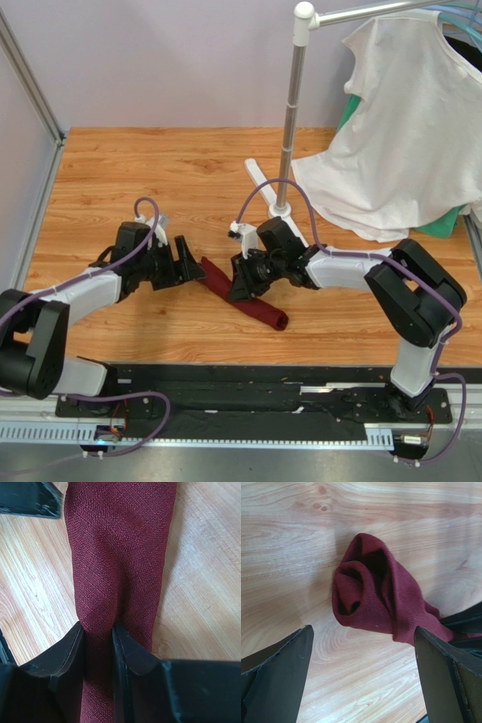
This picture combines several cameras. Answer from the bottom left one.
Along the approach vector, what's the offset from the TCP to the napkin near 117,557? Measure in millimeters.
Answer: 22 millimeters
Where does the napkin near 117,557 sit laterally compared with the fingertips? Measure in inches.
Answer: right by 0.5 inches
